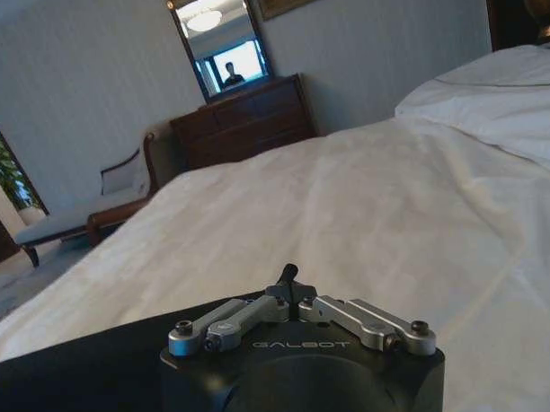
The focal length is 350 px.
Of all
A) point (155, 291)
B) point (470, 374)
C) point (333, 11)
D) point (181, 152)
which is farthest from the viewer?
point (181, 152)

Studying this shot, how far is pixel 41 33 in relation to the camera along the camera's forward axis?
334.2cm

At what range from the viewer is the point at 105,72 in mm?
3407

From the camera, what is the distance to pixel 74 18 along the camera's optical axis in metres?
3.248

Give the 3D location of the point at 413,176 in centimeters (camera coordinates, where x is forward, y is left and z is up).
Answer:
(65.9, -26.0, 5.5)

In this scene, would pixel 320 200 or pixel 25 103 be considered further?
pixel 25 103

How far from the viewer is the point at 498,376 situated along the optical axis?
267 millimetres

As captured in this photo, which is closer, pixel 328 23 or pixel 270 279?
pixel 270 279

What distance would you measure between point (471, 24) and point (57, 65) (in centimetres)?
379.5

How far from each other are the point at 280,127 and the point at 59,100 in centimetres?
239.3

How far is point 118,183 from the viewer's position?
367.3 centimetres

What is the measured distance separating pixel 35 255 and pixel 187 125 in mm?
2099

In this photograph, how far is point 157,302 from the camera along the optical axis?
1.801 feet

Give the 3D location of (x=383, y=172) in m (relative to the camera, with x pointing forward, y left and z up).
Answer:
(0.722, -0.222, 0.068)

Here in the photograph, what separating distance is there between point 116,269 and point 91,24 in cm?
340.7

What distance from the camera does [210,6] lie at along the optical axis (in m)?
3.051

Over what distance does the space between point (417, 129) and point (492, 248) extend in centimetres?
66.7

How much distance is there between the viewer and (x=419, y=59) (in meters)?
3.035

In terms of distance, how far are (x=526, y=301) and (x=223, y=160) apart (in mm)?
2859

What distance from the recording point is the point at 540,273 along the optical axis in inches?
13.68

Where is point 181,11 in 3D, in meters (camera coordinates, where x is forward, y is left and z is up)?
(3.084, 0.817, 1.715)

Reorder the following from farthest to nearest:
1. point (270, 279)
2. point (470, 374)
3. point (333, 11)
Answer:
point (333, 11) > point (270, 279) > point (470, 374)

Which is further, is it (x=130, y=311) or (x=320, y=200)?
(x=320, y=200)
